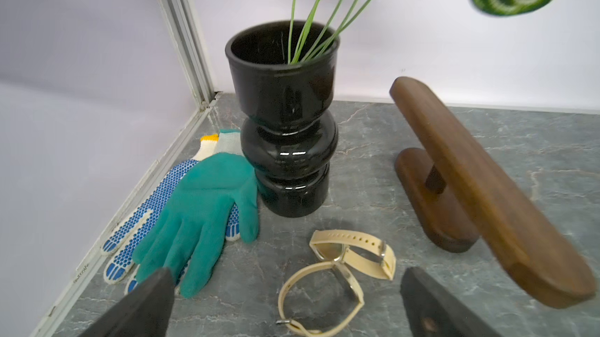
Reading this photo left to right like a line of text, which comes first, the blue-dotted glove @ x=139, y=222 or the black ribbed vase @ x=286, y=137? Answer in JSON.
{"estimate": "the blue-dotted glove"}
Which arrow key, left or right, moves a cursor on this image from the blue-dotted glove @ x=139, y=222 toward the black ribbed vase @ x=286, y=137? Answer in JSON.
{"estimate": "right"}
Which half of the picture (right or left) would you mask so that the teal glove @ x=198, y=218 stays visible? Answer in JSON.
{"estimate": "right"}
